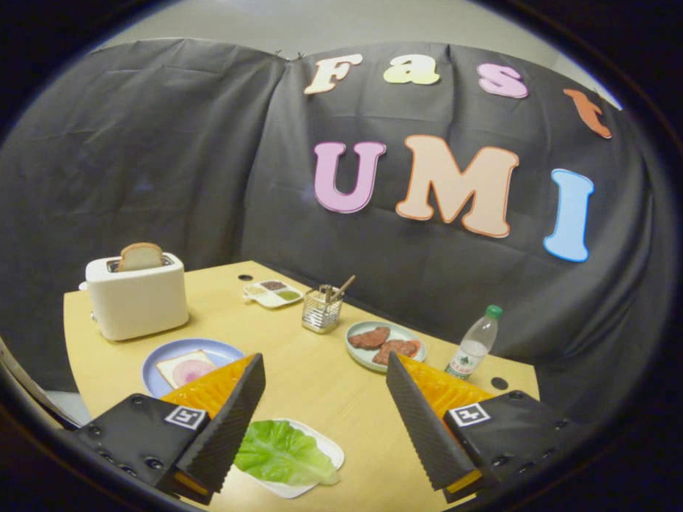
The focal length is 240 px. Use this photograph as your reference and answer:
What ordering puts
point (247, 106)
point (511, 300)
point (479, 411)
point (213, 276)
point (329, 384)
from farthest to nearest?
point (247, 106), point (213, 276), point (511, 300), point (329, 384), point (479, 411)

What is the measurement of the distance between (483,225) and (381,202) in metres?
0.326

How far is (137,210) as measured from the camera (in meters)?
0.636

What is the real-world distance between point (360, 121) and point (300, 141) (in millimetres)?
269

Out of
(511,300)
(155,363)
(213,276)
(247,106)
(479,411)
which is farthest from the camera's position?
(247,106)

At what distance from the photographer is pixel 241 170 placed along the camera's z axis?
94.6 centimetres

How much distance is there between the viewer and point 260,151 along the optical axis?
96.5cm

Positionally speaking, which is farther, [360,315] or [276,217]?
[276,217]

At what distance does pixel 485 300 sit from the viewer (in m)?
0.625

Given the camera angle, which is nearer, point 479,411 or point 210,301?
point 479,411

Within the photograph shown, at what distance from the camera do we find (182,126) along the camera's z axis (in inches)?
25.93

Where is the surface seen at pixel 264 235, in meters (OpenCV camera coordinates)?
(-0.330, -0.105, 0.995)

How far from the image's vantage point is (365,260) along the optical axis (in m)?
0.806

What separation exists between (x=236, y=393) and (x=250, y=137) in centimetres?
114.2

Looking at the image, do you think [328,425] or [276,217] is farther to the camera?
[276,217]

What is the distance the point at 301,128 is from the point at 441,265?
2.619ft

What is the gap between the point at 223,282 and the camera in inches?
28.99

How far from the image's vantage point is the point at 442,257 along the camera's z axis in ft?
2.225

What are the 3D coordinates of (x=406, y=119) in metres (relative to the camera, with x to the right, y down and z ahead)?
(0.216, -0.515, 0.652)

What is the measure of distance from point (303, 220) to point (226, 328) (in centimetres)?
55.4

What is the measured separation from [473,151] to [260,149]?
882mm

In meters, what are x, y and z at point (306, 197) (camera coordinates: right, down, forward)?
(-0.132, -0.255, 0.882)

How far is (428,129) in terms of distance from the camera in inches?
24.65
